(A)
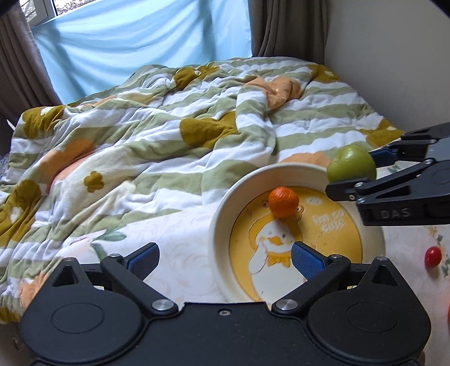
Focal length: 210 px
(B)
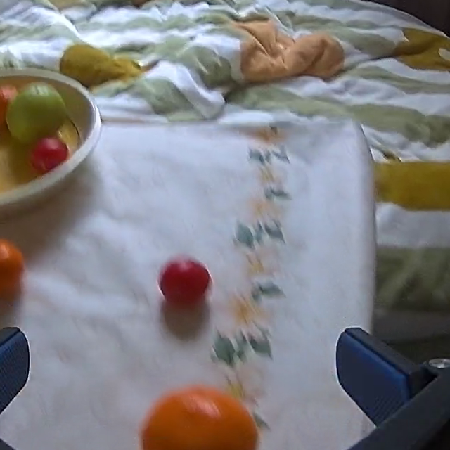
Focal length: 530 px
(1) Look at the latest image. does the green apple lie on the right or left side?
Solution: left
